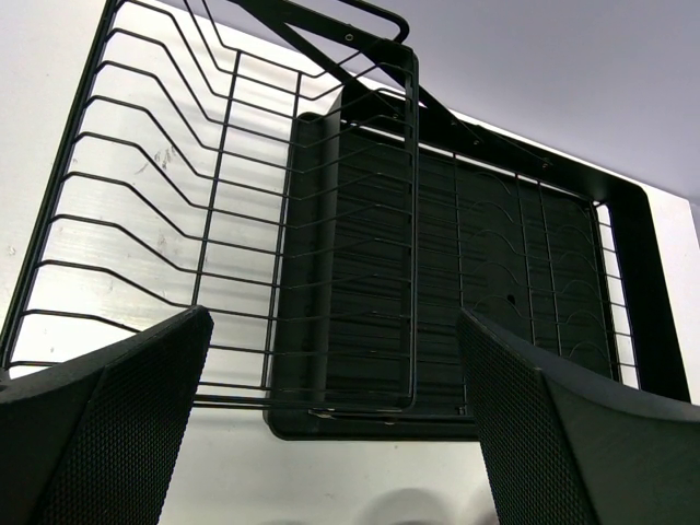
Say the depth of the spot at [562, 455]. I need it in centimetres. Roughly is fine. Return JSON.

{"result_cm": 8}

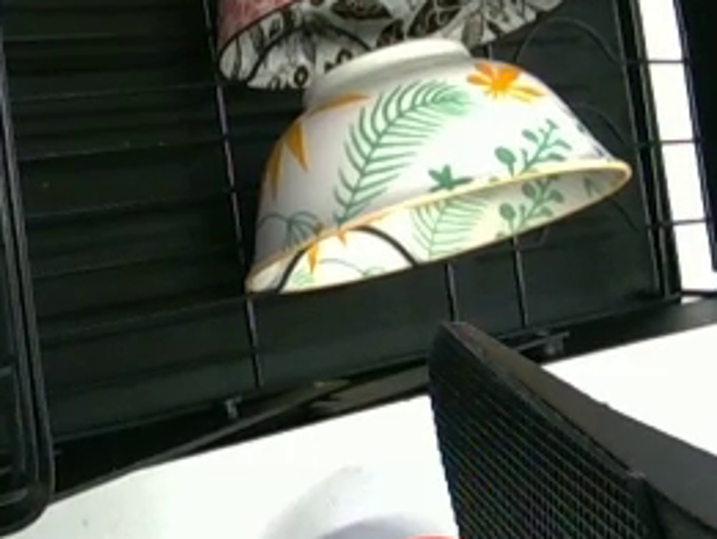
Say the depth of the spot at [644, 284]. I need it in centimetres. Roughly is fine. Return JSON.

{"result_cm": 51}

